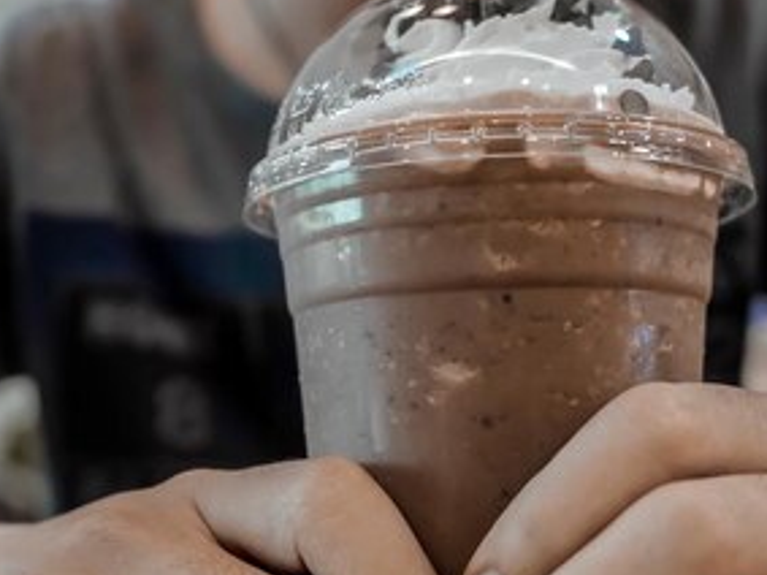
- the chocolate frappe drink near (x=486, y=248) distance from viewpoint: 0.403 metres.
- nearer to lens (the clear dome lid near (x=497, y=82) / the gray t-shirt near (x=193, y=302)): The clear dome lid.
